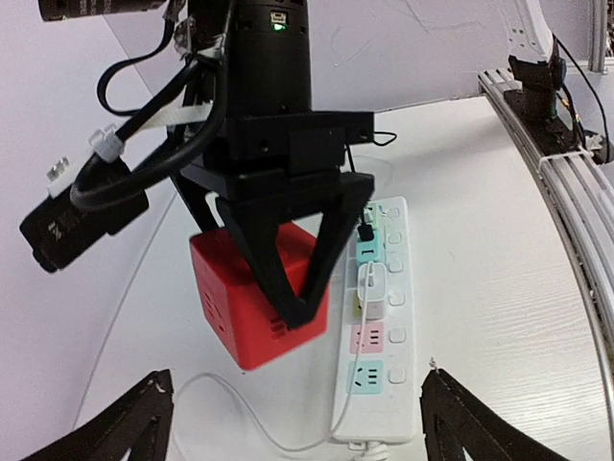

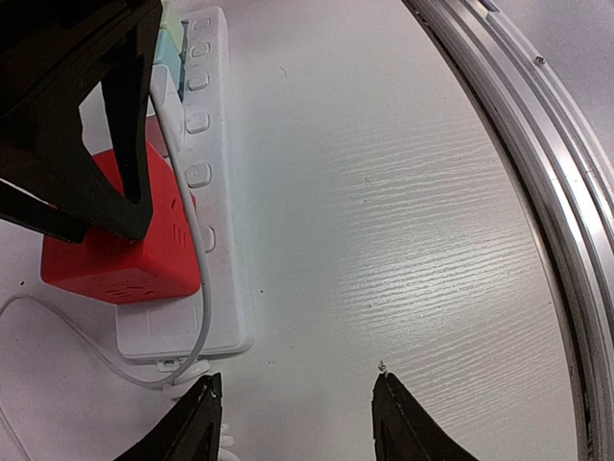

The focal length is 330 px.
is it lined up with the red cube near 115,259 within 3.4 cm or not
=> No
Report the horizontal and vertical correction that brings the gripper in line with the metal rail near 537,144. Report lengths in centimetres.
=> right 19.0, up 5.7
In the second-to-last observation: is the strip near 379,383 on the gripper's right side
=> Yes
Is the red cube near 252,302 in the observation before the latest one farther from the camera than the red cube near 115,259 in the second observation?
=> Yes
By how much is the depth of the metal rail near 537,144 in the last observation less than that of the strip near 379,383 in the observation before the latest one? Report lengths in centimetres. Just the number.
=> 7.0
